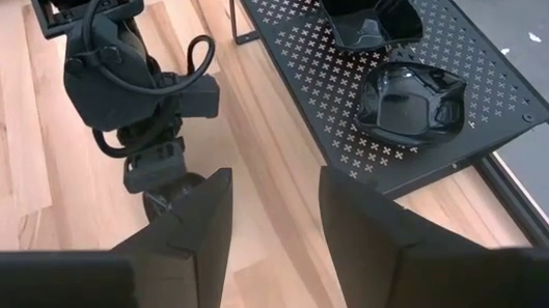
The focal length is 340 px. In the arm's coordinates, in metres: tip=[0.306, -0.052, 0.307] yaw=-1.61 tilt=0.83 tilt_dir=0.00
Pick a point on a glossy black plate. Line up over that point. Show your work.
Glossy black plate: pixel (411, 112)
Going straight down, the gripper lands at: (266, 261)
Error right in the picture ≈ 0.135 m
Error up in the picture ≈ 0.118 m
Picture right, in the arm's axes = (cos(yaw), sin(yaw)) = (cos(-1.61), sin(-1.61)) = (-0.039, -0.999)
Picture up, in the arm's axes = (-sin(yaw), cos(yaw)) = (0.999, -0.039)
Move = error right × picture right + error up × picture up = 0.135 × (-0.039, -0.999) + 0.118 × (0.999, -0.039) = (0.113, -0.139) m
Goal = tip + move = (0.306, -0.052) + (0.113, -0.139) = (0.419, -0.191) m
Distance to move = √(0.113² + (-0.139)²) = 0.179 m
Lined up to begin with (within 0.02 m)? 0.179 ≥ 0.02, so no
